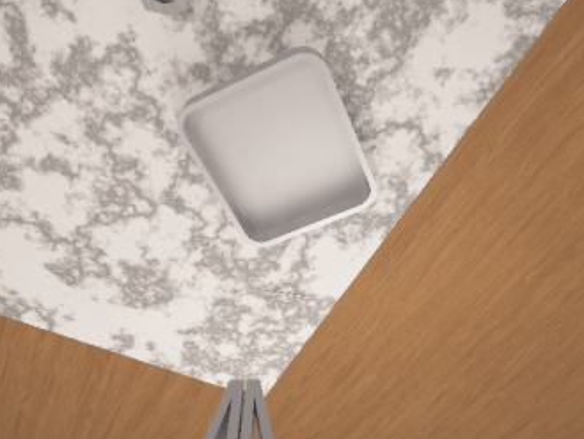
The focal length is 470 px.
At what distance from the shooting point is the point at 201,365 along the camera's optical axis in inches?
21.60

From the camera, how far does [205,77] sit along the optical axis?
0.37m

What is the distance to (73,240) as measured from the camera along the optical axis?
17.68 inches

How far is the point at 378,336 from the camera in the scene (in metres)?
1.88

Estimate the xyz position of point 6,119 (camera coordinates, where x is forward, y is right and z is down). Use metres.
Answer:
(0.381, -0.241, -0.084)

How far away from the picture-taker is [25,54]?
35.3cm

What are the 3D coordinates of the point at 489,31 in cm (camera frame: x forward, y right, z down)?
(35.6, 15.0, -14.4)

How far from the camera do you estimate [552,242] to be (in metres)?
1.65

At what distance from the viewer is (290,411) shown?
211.9 centimetres

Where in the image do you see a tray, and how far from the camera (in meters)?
[279,148], 0.400 meters

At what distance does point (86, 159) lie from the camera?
403 mm
